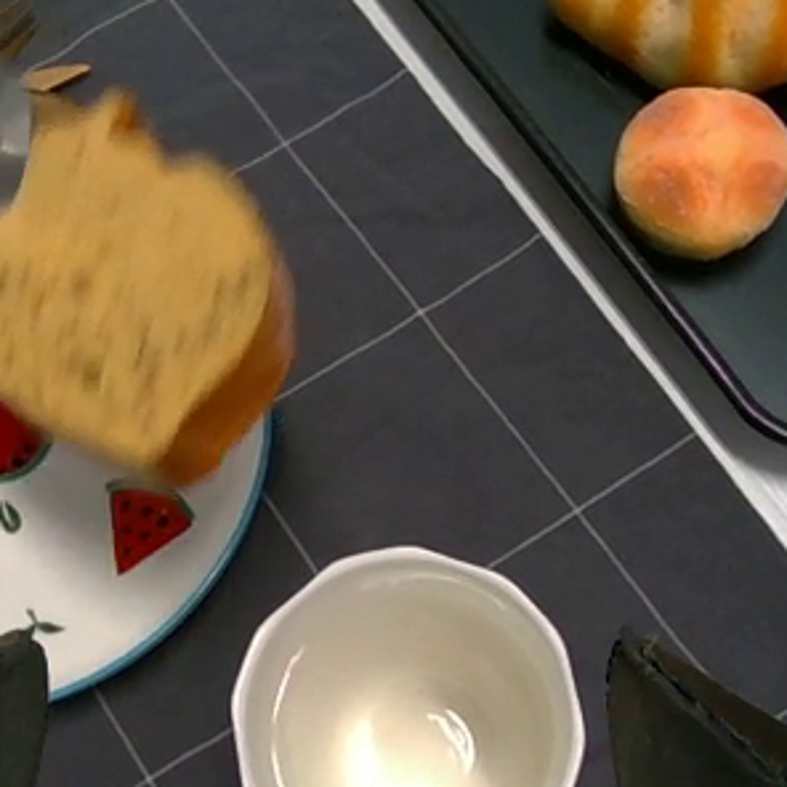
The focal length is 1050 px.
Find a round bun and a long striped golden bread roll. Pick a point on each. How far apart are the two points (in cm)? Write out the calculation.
Round bun: at (703, 171), depth ≈ 36.8 cm
Long striped golden bread roll: at (732, 9), depth ≈ 38.1 cm
Difference across the image ≈ 6.7 cm
Depth difference = 38.1 − 36.8 = 1.3 cm
Total distance = √(difference across the image² + depth difference²) = √(6.7² + 1.3²) = 6.8 cm
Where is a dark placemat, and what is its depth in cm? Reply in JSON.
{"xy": [471, 416], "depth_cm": 38.4}
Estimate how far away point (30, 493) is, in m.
0.382
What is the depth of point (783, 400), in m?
0.378
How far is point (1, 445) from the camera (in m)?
0.388
